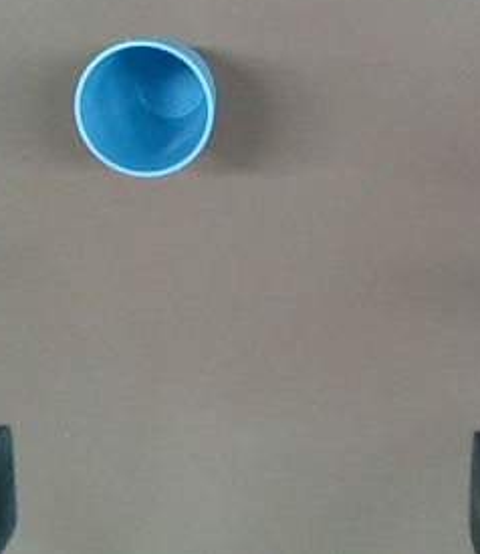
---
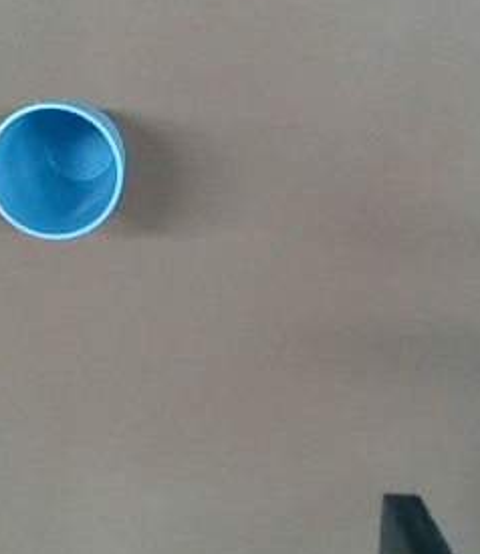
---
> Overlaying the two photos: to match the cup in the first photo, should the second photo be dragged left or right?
right
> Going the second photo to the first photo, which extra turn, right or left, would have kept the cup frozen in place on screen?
right
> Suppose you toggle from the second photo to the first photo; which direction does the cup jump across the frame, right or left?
right
